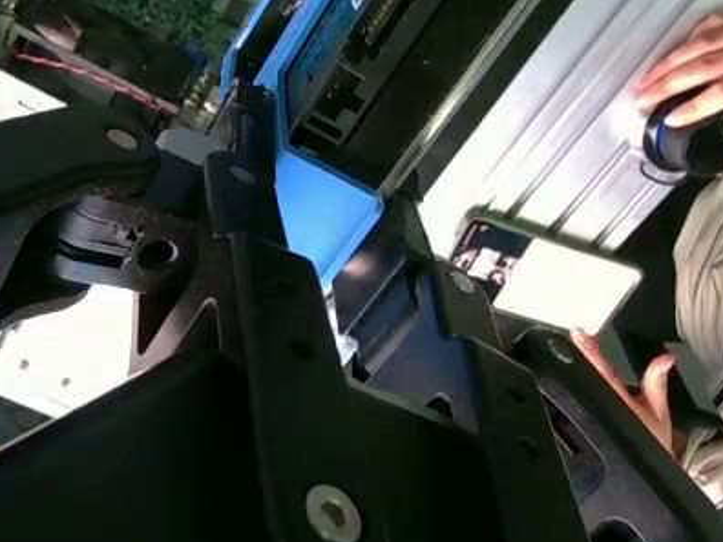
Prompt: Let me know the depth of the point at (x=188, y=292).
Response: 3.9 in.

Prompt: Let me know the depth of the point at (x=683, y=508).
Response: 4.0 in.

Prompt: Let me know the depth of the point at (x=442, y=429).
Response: 3.7 in.

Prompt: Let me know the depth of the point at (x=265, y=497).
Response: 2.5 in.

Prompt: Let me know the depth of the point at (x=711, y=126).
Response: 20.7 in.

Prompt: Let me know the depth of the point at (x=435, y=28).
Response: 5.3 in.

